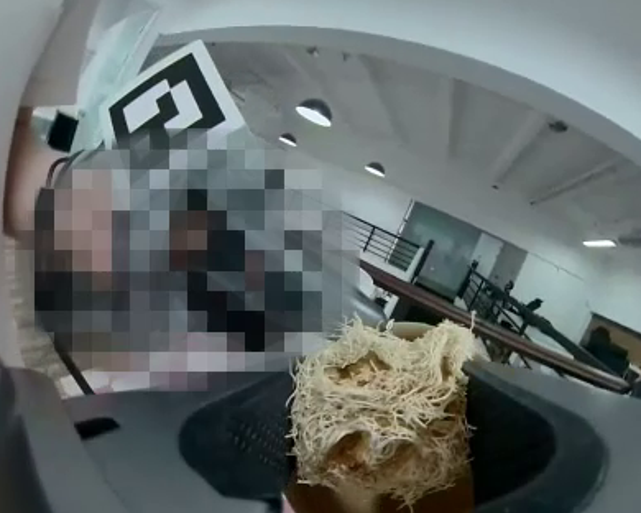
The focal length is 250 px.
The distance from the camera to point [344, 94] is 5.00 m.
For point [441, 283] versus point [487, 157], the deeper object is point [441, 283].
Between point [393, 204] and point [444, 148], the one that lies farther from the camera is point [393, 204].
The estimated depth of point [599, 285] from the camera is 3.90 m.
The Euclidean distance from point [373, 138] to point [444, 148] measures 2.13 m.
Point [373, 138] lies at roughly 6.50 m from the camera.
